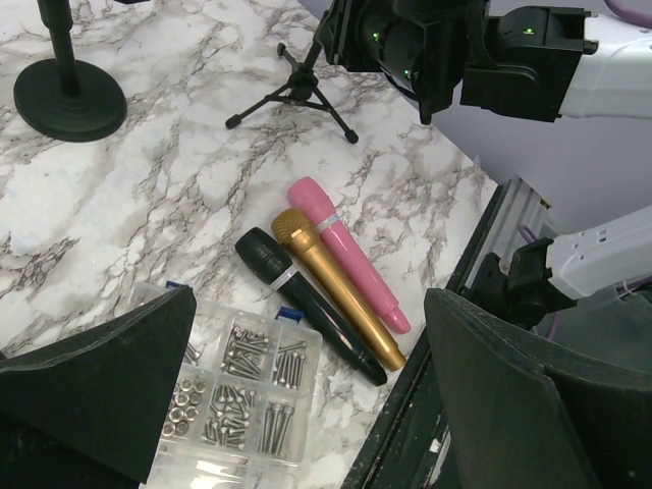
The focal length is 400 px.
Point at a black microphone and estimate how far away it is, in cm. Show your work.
Pixel: (259, 250)
Opposite edges: (243, 236), (386, 378)
Size in the image = sqrt((386 - 243)^2 + (378 - 236)^2) = 202 px
Actual size ≈ 23.3 cm
Distance from the camera = focal length * actual size / size in the image = 400 * 23.3 / 202 = 46.1 cm
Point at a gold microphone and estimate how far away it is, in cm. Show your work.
Pixel: (295, 233)
Opposite edges: (279, 214), (404, 360)
Size in the image = sqrt((404 - 279)^2 + (360 - 214)^2) = 192 px
Actual size ≈ 23.1 cm
Distance from the camera = focal length * actual size / size in the image = 400 * 23.1 / 192 = 48.1 cm
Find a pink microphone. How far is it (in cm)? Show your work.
Pixel: (307, 196)
Opposite edges: (295, 182), (409, 328)
Size in the image = sqrt((409 - 295)^2 + (328 - 182)^2) = 185 px
Actual size ≈ 23.4 cm
Distance from the camera = focal length * actual size / size in the image = 400 * 23.4 / 185 = 50.6 cm
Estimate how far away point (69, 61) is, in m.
0.41
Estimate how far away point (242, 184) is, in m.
0.51
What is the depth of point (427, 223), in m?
0.62
